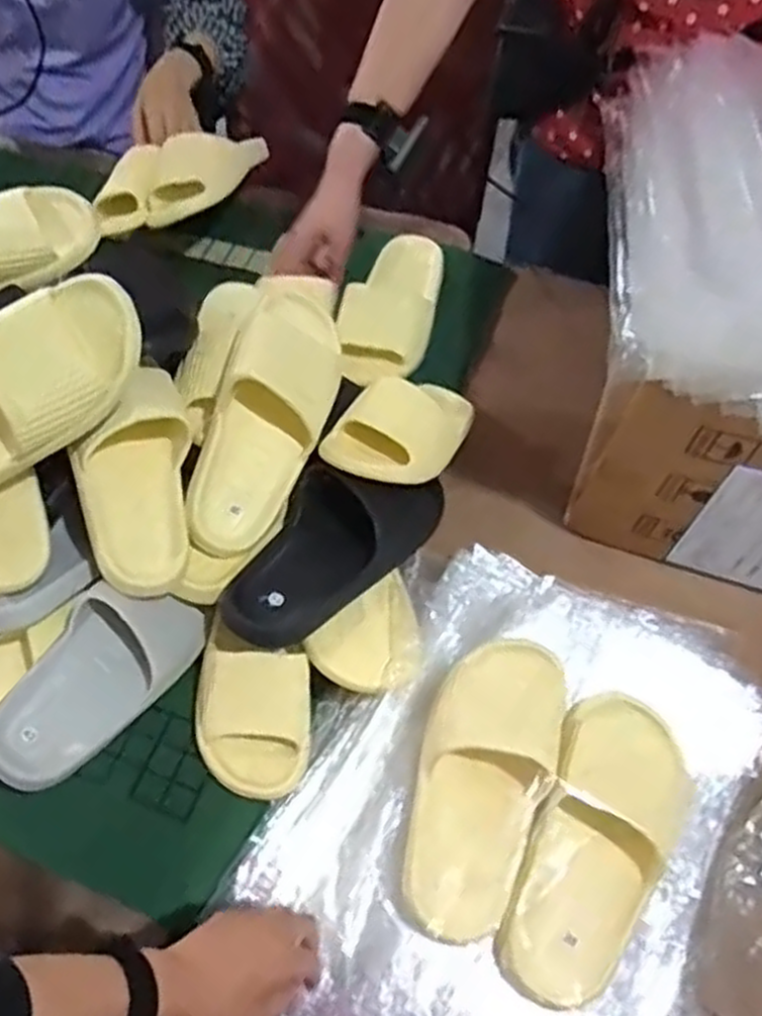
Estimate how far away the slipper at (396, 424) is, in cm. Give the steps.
Edge pixels: (327, 432), (468, 432)
Physical size across the line of sight: about 14.2 cm
Apparent size = 468 - 327 = 141 px
Focal length: about 800 px
Distance = focal length * physical size / apparent size = 800 * 14.2 / 141 = 80.6 cm
